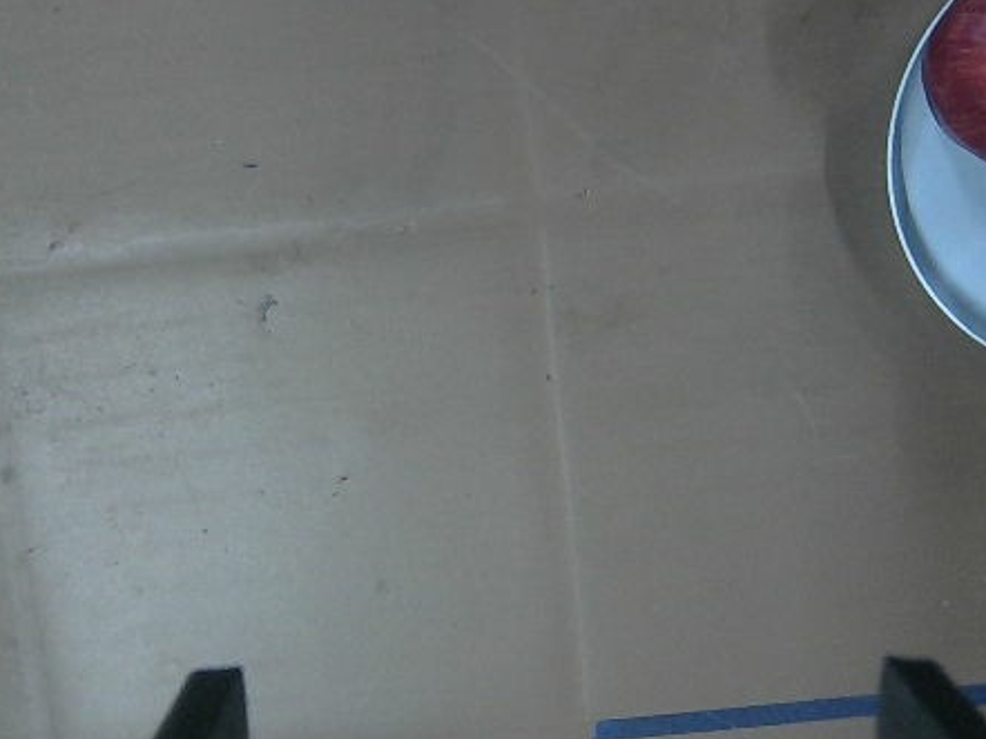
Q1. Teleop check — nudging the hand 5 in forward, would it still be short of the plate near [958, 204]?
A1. Yes

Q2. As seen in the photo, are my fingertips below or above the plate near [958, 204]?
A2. Below

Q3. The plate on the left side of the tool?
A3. No

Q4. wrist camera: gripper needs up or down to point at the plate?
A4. up

